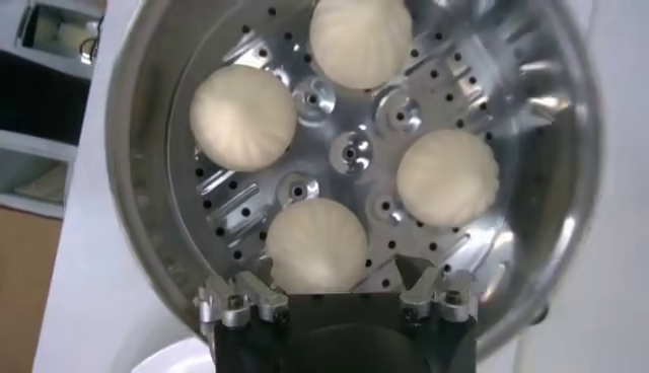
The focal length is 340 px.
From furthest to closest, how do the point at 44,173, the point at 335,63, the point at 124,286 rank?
the point at 44,173 > the point at 124,286 > the point at 335,63

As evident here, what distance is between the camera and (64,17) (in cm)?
90.2

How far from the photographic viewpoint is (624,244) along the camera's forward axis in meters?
0.449

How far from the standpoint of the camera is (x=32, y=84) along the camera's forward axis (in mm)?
719

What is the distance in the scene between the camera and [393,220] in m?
0.273

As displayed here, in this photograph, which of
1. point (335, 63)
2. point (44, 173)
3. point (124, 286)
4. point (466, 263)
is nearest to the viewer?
point (335, 63)

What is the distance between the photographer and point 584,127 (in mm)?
205

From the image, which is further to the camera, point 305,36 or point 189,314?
point 305,36

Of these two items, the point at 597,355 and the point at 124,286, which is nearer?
the point at 124,286

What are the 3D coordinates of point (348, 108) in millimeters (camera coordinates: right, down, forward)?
(17, -66, 266)

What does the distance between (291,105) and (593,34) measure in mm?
457

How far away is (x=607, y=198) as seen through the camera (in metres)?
0.446

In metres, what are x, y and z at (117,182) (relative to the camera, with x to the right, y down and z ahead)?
(-0.117, -0.005, 0.185)

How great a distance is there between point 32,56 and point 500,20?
103.3 cm

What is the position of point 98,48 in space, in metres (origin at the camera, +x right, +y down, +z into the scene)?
(-0.268, -0.169, 0.388)

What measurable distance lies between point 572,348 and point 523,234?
341 mm

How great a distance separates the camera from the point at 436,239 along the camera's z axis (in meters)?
0.277

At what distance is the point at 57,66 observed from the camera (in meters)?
0.805

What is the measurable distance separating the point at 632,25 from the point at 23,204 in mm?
1328

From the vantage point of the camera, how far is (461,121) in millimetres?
274

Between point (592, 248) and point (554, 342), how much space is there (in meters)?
0.136

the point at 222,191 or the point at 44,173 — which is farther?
the point at 44,173

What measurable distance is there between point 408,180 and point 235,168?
12.5cm
